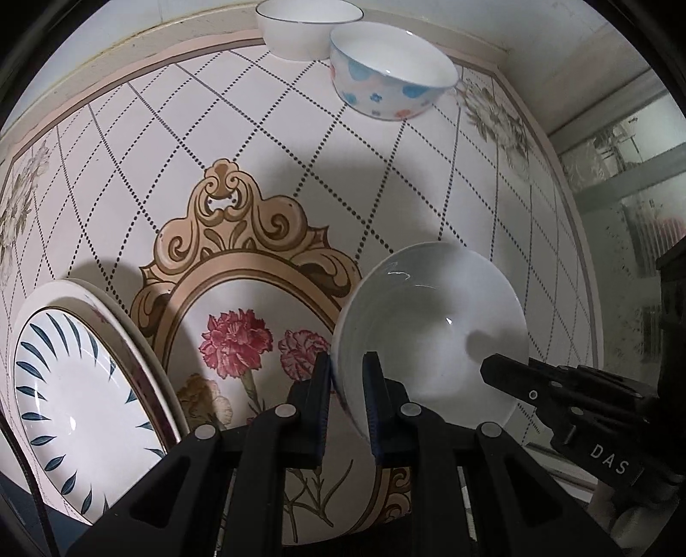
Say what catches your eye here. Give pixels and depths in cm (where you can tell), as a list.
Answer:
- dotted bowl [386,77]: 13.6 cm
- floral tabletop [299,171]: 17.8 cm
- plain white bowl [299,25]

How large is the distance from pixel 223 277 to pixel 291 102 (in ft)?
0.533

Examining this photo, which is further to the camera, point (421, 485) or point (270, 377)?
point (270, 377)

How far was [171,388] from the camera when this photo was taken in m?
0.113

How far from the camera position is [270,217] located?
0.557ft

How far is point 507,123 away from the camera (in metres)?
0.249

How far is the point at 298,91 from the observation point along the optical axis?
18.8 centimetres

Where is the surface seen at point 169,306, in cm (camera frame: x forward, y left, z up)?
(14.8, 11.5, -1.0)

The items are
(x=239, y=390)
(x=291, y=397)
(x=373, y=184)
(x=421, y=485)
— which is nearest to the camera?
(x=421, y=485)

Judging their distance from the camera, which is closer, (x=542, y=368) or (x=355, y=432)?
(x=542, y=368)

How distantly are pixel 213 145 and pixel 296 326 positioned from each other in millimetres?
155

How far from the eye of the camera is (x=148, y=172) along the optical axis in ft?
0.500

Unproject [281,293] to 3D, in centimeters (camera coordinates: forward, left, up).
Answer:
(16.5, 4.0, -0.1)

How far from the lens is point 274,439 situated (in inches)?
2.46

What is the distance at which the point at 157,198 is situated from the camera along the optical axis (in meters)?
0.153

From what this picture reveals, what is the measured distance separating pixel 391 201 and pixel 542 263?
0.600 ft

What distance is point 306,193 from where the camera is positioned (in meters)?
0.177

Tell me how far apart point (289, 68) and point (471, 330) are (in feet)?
0.939
